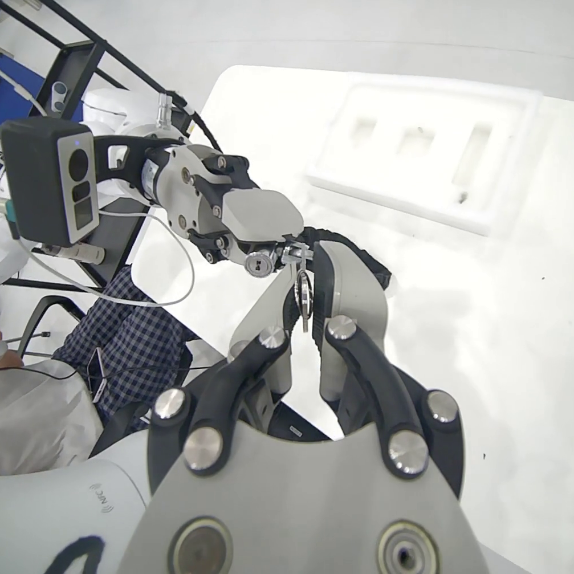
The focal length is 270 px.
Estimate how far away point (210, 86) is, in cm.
162.5
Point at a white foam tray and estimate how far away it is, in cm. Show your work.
Location: (422, 146)
Endpoints: (337, 112), (514, 164)
Size in pixels = √((514 - 337)² + (164 - 112)²) = 184 px
Physical size ≈ 29.3 cm
Distance = focal length × physical size / size in pixels = 270 × 29.3 / 184 = 43.0 cm
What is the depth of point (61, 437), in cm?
59.5
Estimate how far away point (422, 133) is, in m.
0.415
